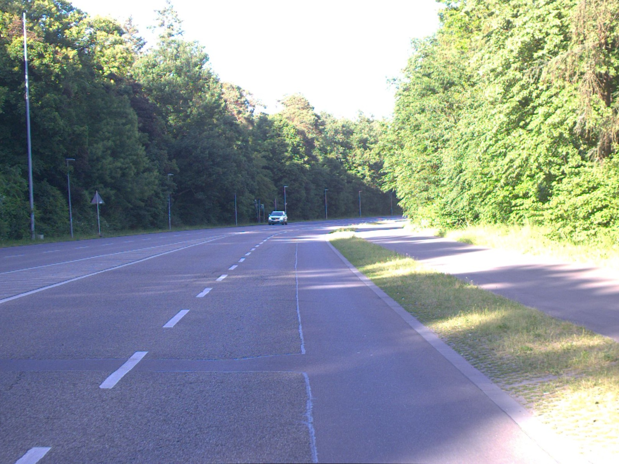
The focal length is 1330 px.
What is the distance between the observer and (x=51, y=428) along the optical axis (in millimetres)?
9426

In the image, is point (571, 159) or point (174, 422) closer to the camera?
point (174, 422)

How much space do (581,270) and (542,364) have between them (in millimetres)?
18060

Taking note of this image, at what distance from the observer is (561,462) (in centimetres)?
847

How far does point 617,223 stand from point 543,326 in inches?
905

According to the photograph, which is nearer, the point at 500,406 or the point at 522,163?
the point at 500,406

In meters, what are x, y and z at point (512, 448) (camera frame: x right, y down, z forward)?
(1.35, 1.44, 8.87)

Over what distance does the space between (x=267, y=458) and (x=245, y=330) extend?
8954 millimetres

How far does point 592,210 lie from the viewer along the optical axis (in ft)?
123

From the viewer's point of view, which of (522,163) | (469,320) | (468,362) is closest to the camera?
(468,362)

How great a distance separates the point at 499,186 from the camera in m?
54.8

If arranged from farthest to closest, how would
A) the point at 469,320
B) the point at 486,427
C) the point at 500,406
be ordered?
the point at 469,320
the point at 500,406
the point at 486,427

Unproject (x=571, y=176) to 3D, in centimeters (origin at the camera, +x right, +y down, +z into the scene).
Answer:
(847, -177, 4277)

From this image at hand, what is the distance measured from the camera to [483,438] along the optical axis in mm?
9258

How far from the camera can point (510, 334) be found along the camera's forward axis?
16.2 meters

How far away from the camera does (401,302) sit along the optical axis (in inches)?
884

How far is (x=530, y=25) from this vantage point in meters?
42.0

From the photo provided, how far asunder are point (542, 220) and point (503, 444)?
44.4 metres

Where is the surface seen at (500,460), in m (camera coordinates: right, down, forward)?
(1.22, 1.45, 8.48)

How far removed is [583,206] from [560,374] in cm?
2587

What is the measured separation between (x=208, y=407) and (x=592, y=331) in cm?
698

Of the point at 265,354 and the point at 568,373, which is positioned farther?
the point at 265,354

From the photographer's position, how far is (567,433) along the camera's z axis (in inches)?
371
